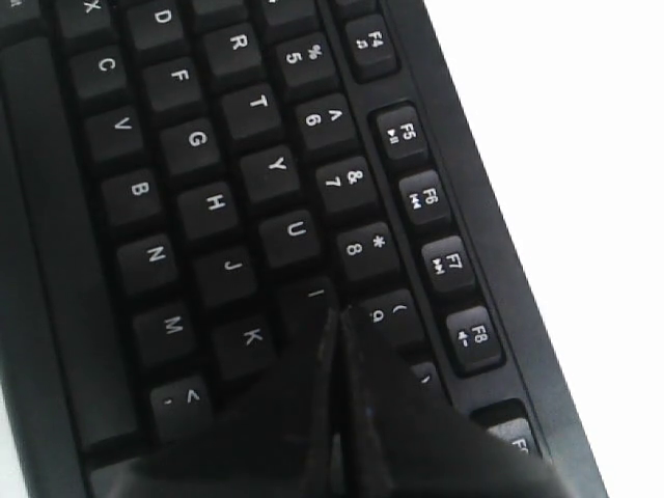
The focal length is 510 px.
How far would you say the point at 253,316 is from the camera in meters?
0.134

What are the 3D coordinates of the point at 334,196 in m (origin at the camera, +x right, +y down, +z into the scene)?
(0.001, -0.009, 0.139)

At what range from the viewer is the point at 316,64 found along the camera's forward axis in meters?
0.146

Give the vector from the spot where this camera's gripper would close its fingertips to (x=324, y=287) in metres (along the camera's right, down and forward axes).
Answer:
(-0.003, -0.018, 0.015)

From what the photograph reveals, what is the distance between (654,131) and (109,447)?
18.4cm

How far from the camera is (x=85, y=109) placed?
0.147 m

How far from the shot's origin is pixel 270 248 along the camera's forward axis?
137 mm

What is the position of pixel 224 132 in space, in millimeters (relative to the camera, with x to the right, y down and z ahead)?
(-30, -27, 144)

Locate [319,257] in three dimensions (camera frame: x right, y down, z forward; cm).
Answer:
(-0.3, 0.8, 13.6)

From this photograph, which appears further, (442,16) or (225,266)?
(442,16)

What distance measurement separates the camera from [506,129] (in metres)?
0.164

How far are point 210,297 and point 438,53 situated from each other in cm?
9.4

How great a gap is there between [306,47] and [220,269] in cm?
6.8

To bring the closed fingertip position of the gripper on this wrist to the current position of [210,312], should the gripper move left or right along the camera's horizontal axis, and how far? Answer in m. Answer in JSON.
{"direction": "left", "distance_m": 0.033}

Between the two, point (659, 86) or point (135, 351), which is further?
point (659, 86)

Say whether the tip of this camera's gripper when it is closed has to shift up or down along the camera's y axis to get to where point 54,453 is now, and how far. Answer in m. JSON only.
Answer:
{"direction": "down", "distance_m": 0.024}

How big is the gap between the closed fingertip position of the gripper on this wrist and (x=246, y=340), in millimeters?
27

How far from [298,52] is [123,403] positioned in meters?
0.106

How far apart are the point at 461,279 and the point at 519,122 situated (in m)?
0.062

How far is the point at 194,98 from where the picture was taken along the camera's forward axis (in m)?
0.145

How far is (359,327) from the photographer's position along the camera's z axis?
0.103 m

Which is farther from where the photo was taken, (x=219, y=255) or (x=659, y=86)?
(x=659, y=86)

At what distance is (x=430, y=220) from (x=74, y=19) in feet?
0.386

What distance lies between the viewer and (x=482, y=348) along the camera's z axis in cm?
13.1

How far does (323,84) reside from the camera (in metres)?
0.146
